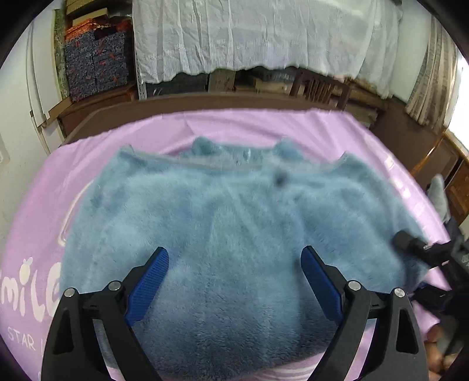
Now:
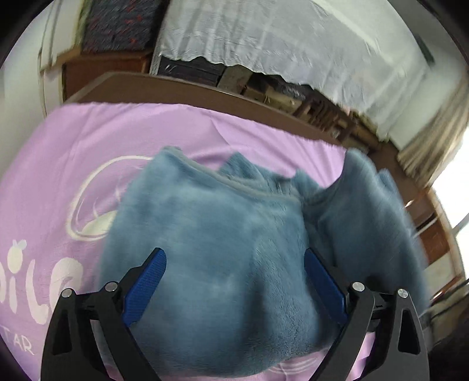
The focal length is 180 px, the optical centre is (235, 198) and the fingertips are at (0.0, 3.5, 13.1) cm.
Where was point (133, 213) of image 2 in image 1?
[89, 207]
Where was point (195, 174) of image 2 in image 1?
[146, 163]
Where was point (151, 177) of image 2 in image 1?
[105, 175]
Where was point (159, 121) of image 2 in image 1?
[134, 136]
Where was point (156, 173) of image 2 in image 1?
[109, 171]
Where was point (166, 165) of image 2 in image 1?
[118, 162]
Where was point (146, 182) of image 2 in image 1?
[100, 180]
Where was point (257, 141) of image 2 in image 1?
[232, 125]
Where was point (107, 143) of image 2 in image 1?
[91, 166]
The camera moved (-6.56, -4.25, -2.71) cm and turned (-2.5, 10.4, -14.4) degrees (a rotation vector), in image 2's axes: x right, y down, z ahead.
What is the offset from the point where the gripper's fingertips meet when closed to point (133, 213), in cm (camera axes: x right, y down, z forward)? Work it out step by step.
Match in image 1: (89, 207)
Lens distortion: too large to triangulate
Depth: about 12.8 cm
Right of the camera: about -8.2 cm
Down from the camera: about 1.2 cm
From the fingertips = (right, down, depth) - fingertips = (-8.2, 1.2, 12.8) - (0.0, 3.5, 13.1) = (-8.2, -2.3, -0.3) cm
Between the fingers? no
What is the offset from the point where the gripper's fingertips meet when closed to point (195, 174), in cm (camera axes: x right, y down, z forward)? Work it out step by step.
Match in image 1: (146, 163)
Lens distortion: too large to triangulate
Depth: about 17.2 cm
Right of the camera = (x - centre x) * depth / focal length = (195 - 235) * 17.2 / 180 = -3.8 cm
Down from the camera = (y - centre y) * depth / focal length = (174 - 198) * 17.2 / 180 = -2.3 cm
From the fingertips = (right, down, depth) - fingertips = (-3.8, -2.3, 17.2) - (0.0, 3.5, 13.1) = (-3.8, -5.8, 4.1) cm
Between the fingers? no
